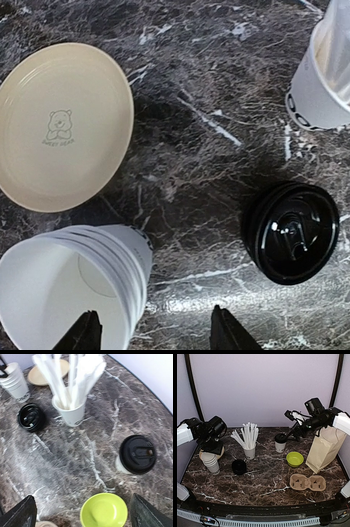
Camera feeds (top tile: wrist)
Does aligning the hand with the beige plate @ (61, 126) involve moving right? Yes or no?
No.
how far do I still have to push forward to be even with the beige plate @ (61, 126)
Around 23.3 cm.
